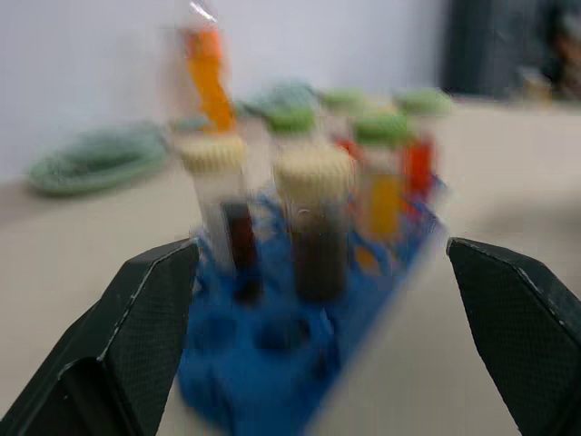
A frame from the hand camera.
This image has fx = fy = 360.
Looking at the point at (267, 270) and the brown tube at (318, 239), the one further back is the point at (267, 270).
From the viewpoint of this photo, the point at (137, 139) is 494 mm away.
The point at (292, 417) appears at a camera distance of 169 mm.
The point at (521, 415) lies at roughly 71 mm from the camera.
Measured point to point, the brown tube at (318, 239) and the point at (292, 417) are 85 mm apart.
